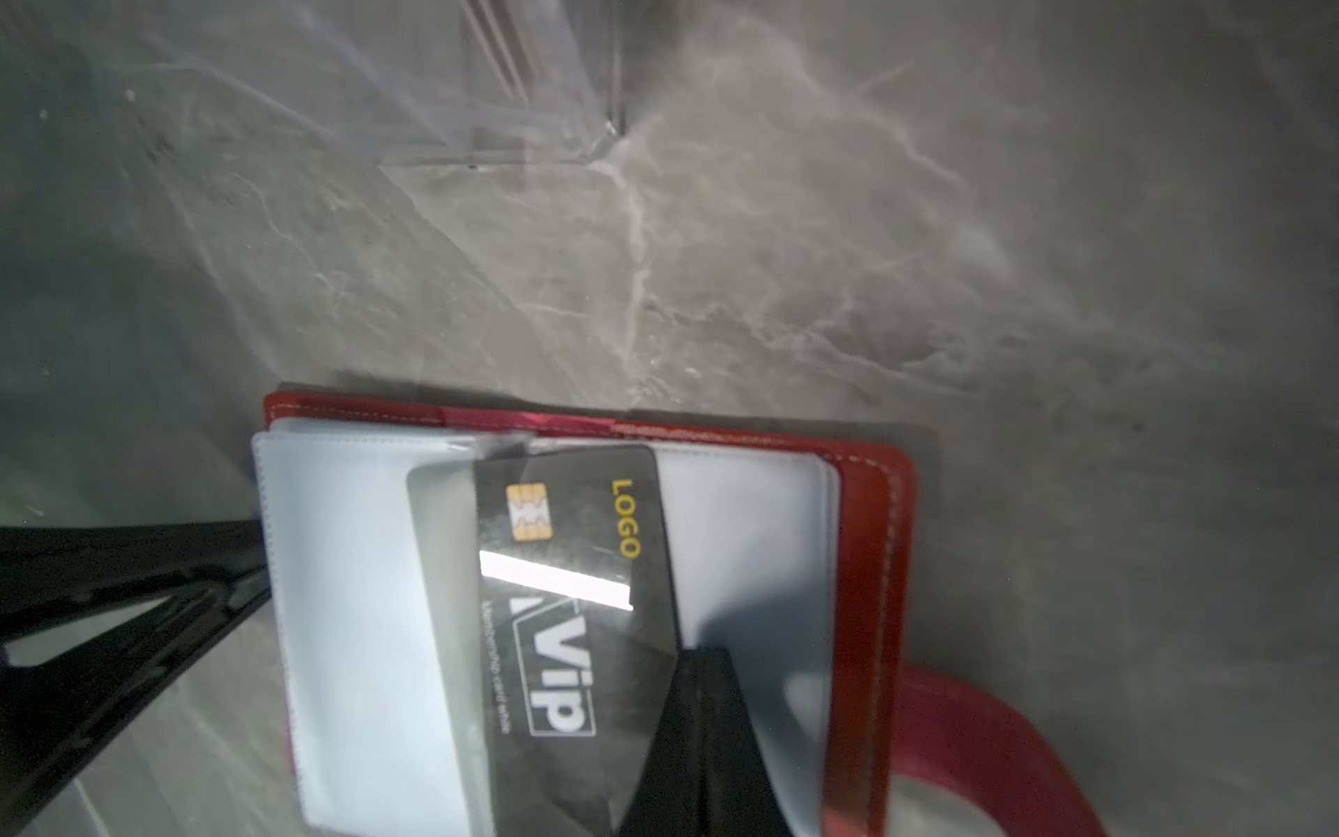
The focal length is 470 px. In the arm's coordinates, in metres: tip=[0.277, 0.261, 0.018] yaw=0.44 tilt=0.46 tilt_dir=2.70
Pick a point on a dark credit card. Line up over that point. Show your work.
Dark credit card: pixel (574, 556)
Going straight down, the gripper lands at: (704, 651)
Gap right in the image ~ -0.024 m
Gap up in the image ~ 0.021 m
Image right, in the arm's axes = (cos(yaw), sin(yaw)) = (cos(0.44), sin(0.44)) = (0.905, 0.426)
Image up, in the arm's axes = (-sin(yaw), cos(yaw)) = (-0.426, 0.905)
Move = gap right * image right + gap up * image up = -0.024 * (0.905, 0.426) + 0.021 * (-0.426, 0.905) = (-0.031, 0.009) m
Target = tip + move = (0.277, 0.261) + (-0.031, 0.009) = (0.246, 0.270) m
Length of the move = sqrt((-0.031)**2 + 0.009**2) = 0.032 m
Lined up before the move (within 0.02 m)? 0.032 >= 0.02, so no
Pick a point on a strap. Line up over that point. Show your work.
Strap: pixel (964, 745)
Going straight down, the gripper lands at: (704, 651)
Gap right in the image ~ 0.050 m
Gap up in the image ~ -0.008 m
Image right, in the arm's axes = (cos(yaw), sin(yaw)) = (cos(0.44), sin(0.44)) = (0.905, 0.426)
Image up, in the arm's axes = (-sin(yaw), cos(yaw)) = (-0.426, 0.905)
Move = gap right * image right + gap up * image up = 0.050 * (0.905, 0.426) + (-0.008) * (-0.426, 0.905) = (0.049, 0.014) m
Target = tip + move = (0.277, 0.261) + (0.049, 0.014) = (0.326, 0.275) m
Length of the move = sqrt(0.049**2 + 0.014**2) = 0.051 m
Lined up before the move (within 0.02 m)? 0.051 >= 0.02, so no
